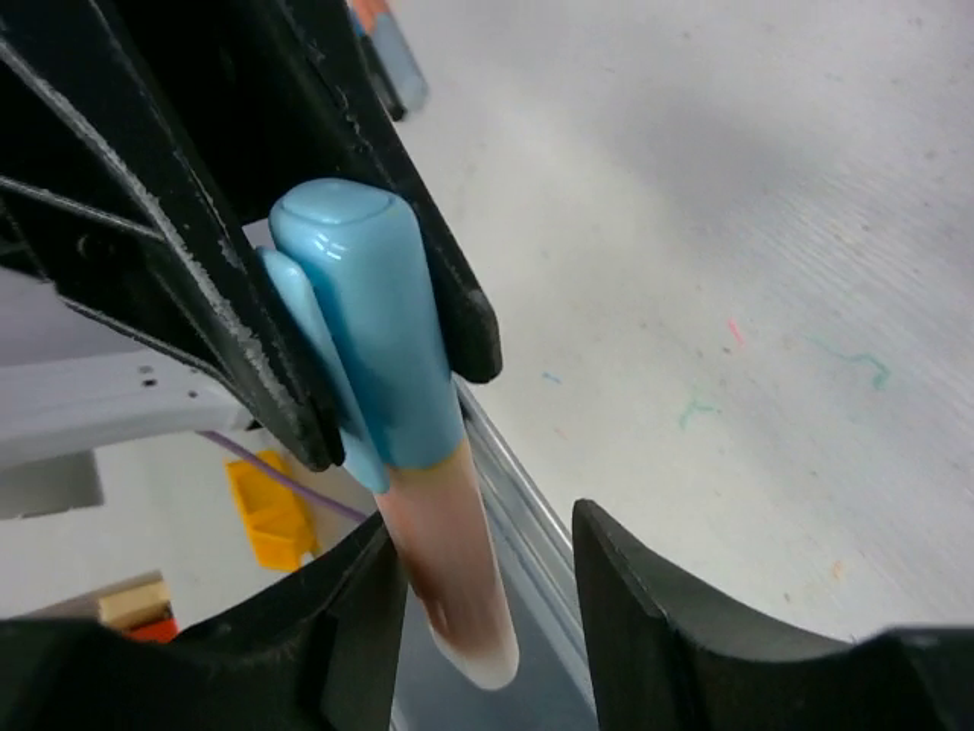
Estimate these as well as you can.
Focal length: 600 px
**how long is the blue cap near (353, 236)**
close to 42 millimetres

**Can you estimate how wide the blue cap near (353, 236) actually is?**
Looks like 14 millimetres.

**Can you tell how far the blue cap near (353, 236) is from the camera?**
Estimated at 70 millimetres.

